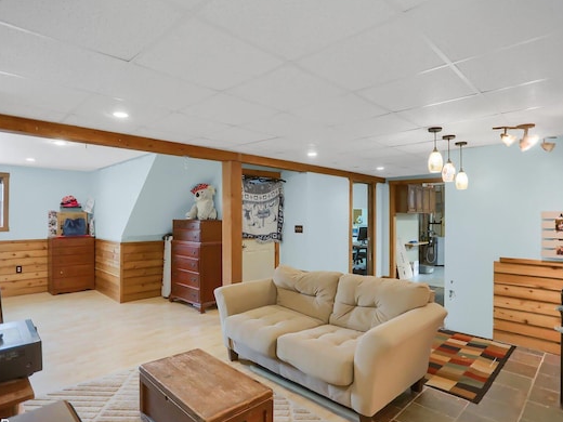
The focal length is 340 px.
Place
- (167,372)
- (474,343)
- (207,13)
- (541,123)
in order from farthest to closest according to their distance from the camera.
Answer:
(474,343) > (541,123) > (167,372) > (207,13)

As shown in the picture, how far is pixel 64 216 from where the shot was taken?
619 centimetres

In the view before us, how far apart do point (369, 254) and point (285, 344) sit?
16.9 feet

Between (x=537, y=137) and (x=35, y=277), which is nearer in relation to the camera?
(x=537, y=137)

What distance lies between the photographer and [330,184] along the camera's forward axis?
6.44 m

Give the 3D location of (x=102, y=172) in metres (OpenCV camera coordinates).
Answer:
(-3.34, -0.71, 6.15)

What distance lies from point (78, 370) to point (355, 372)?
2.50 metres

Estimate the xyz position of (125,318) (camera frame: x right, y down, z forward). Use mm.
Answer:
(-2161, 1485, 4549)

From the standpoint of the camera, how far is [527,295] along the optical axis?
12.5ft

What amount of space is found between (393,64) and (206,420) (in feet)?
7.07

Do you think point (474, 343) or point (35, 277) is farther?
point (35, 277)

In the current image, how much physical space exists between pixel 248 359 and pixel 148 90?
8.30ft

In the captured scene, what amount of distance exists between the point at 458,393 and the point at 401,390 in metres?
0.62

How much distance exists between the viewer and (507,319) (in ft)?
13.0

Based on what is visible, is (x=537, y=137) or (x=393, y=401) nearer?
(x=393, y=401)

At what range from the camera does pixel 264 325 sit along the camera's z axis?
2988mm

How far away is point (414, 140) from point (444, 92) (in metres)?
1.50

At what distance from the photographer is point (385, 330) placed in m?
2.25

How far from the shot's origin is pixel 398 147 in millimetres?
4234

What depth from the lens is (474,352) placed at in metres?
3.64

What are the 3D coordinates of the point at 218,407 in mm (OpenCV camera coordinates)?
(-347, 1068, 1811)

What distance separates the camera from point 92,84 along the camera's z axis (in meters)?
2.14

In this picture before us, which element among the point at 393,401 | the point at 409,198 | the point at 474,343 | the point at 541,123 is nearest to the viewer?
the point at 393,401
